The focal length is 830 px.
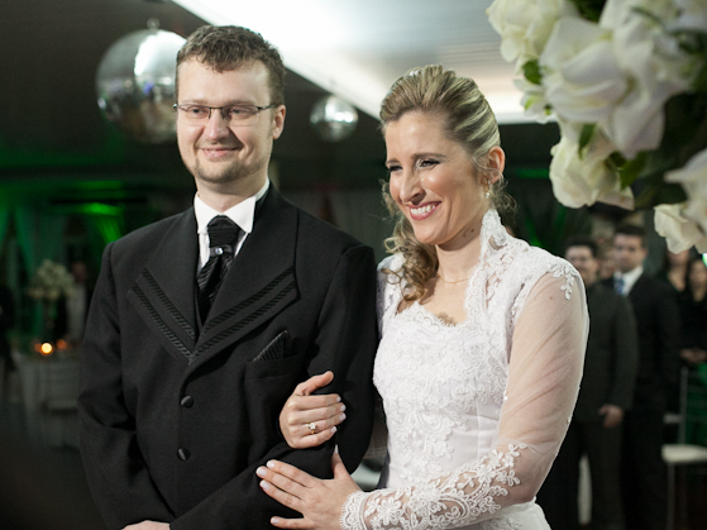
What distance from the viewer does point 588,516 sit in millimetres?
6062

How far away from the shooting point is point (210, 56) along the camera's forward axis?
1.50 m

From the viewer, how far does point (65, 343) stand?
8.94 m

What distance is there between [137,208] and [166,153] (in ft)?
9.97

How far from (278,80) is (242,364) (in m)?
0.54

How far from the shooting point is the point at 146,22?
5682mm

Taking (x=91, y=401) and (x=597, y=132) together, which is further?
(x=91, y=401)

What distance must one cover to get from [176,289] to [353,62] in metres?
6.38

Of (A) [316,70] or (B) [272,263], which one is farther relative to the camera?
(A) [316,70]

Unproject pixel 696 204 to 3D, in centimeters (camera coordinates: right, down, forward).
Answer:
(24, -4, 58)

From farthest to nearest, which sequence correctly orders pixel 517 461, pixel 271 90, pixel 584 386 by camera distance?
1. pixel 584 386
2. pixel 271 90
3. pixel 517 461

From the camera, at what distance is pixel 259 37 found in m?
1.55

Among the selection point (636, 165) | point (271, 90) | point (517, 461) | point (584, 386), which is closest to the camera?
point (636, 165)

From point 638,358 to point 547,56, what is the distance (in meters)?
5.15

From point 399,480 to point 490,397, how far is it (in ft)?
0.75

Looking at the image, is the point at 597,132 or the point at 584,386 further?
the point at 584,386

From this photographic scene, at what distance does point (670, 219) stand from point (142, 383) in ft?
3.39

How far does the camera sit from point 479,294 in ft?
4.96

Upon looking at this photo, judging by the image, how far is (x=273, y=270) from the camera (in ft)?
4.98

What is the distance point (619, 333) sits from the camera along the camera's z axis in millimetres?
5142

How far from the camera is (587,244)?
5130 millimetres

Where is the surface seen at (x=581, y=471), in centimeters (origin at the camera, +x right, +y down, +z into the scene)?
(162, 147, 588)

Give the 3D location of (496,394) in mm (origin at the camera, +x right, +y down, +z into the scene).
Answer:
(254, 229, 1469)
